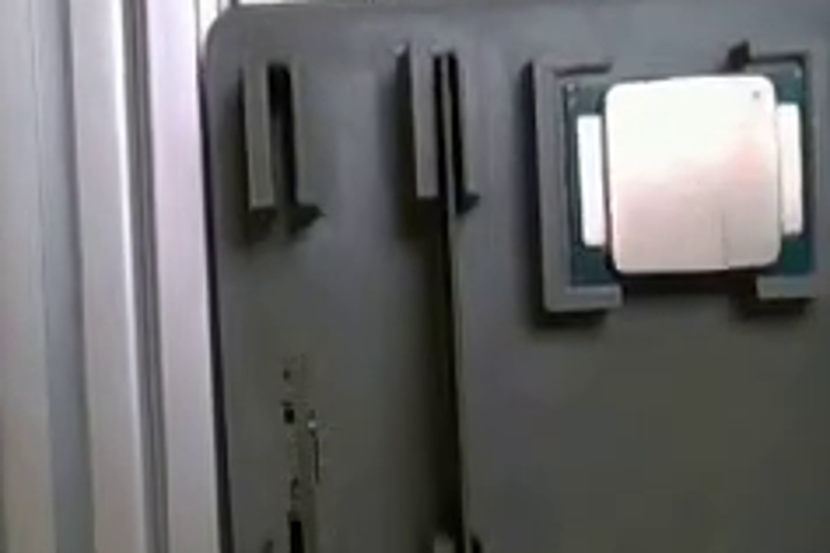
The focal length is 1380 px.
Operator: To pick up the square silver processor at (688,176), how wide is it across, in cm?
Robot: Maybe 4.9 cm.
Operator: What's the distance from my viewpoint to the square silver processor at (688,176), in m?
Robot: Somewhere near 0.303 m.
